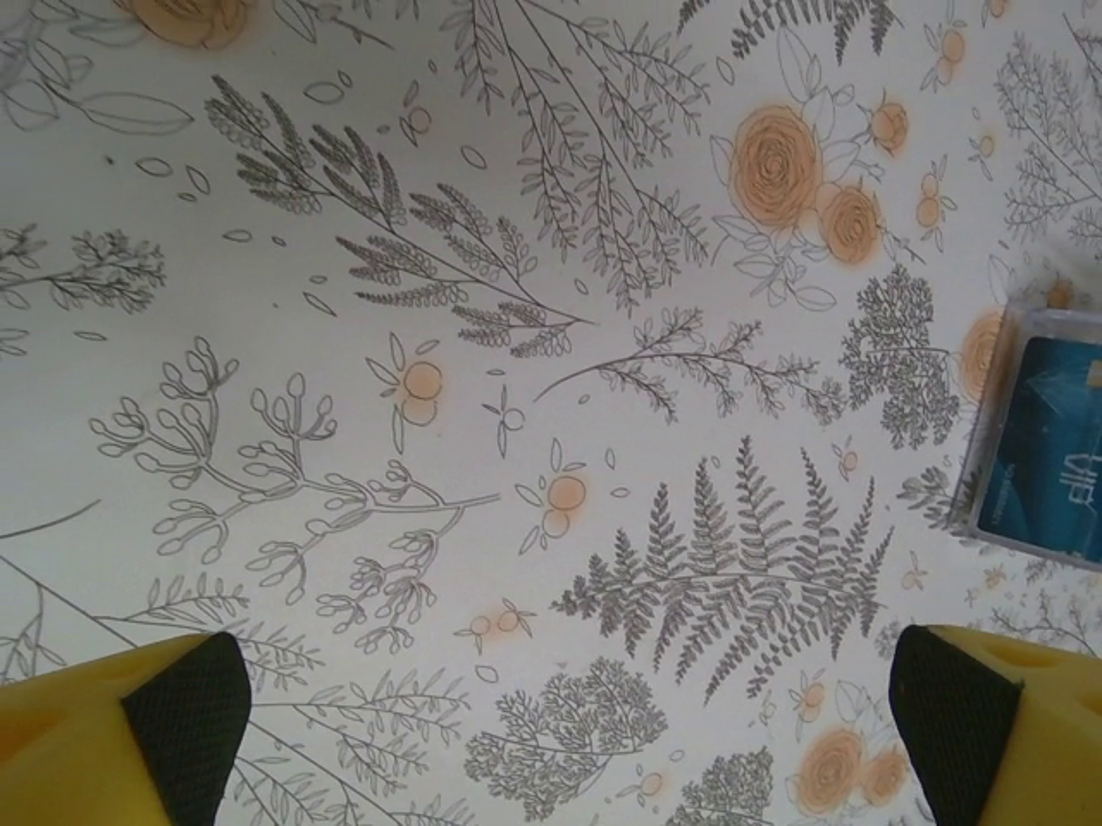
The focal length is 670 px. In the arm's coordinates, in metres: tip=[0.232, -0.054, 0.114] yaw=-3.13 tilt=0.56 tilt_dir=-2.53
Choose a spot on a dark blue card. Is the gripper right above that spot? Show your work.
Dark blue card: at (1039, 498)
Going straight down, the gripper lands at: (394, 491)
Error right in the image ≈ 0.263 m
Error up in the image ≈ -0.032 m
Image right, in the arm's axes = (cos(yaw), sin(yaw)) = (cos(-3.13), sin(-3.13)) = (-1.000, -0.012)
Image up, in the arm's axes = (-sin(yaw), cos(yaw)) = (0.012, -1.000)
Move = error right × image right + error up × image up = 0.263 × (-1.000, -0.012) + (-0.032) × (0.012, -1.000) = (-0.263, 0.029) m
Goal = tip + move = (0.232, -0.054) + (-0.263, 0.029) = (-0.031, -0.025) m
Distance to move = √((-0.263)² + 0.029²) = 0.265 m
Lined up (within 0.02 m)? 0.265 ≥ 0.02, so no
